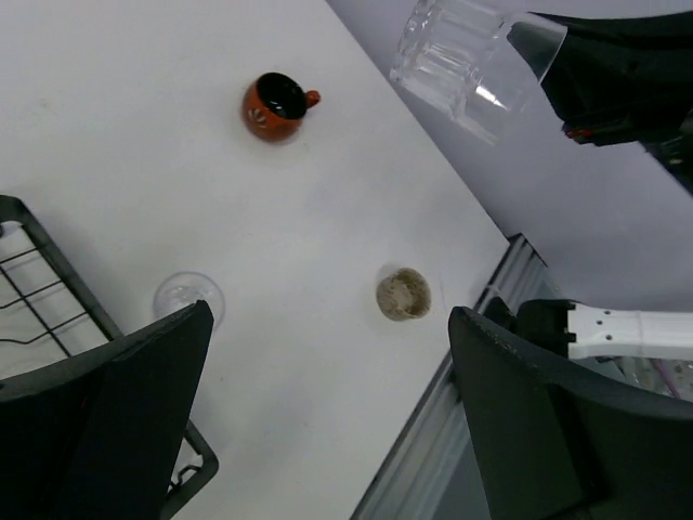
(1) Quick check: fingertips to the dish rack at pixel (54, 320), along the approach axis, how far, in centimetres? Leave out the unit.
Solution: 11.6
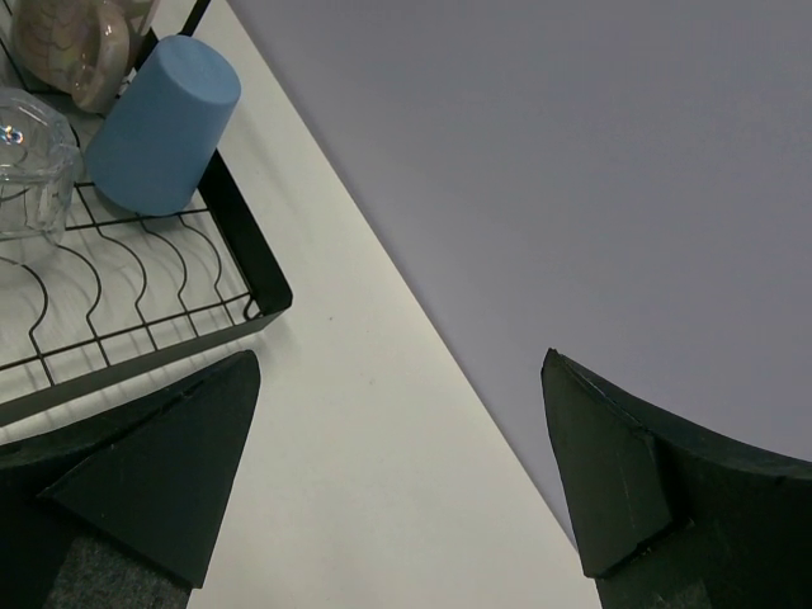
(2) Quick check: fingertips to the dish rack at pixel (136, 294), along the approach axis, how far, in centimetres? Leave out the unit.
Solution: 17.4
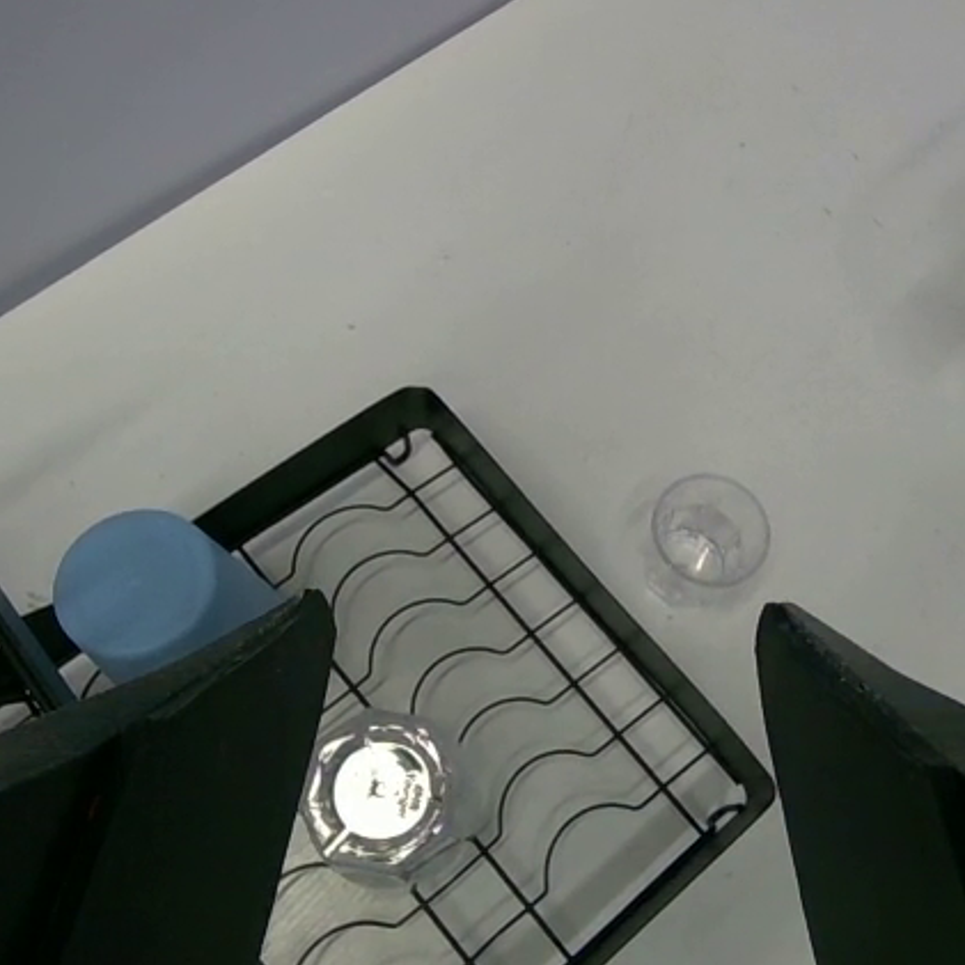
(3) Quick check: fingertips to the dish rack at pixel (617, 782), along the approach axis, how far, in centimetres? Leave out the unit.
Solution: 11.1
